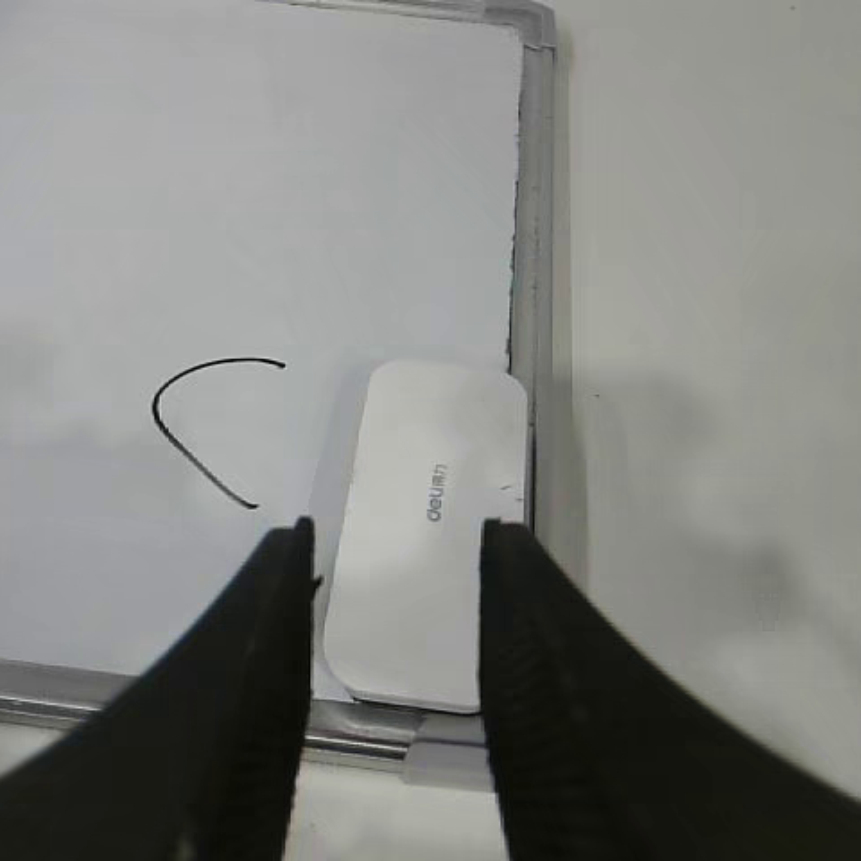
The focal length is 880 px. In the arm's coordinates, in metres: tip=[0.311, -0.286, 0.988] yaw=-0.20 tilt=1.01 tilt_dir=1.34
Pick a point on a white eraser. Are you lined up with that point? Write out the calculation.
White eraser: pixel (426, 521)
Going straight down, the gripper lands at: (352, 810)
Offset right in the image ~ 0.023 m
Offset up in the image ~ 0.083 m
Image right, in the arm's axes = (cos(yaw), sin(yaw)) = (cos(-0.20), sin(-0.20)) = (0.980, -0.199)
Image up, in the arm's axes = (-sin(yaw), cos(yaw)) = (0.199, 0.980)
Move = offset right * image right + offset up * image up = 0.023 * (0.980, -0.199) + 0.083 * (0.199, 0.980) = (0.039, 0.077) m
Goal = tip + move = (0.311, -0.286) + (0.039, 0.077) = (0.350, -0.209) m
Distance to move = sqrt(0.039**2 + 0.077**2) = 0.086 m
Lined up (within 0.02 m)? 0.086 >= 0.02, so no
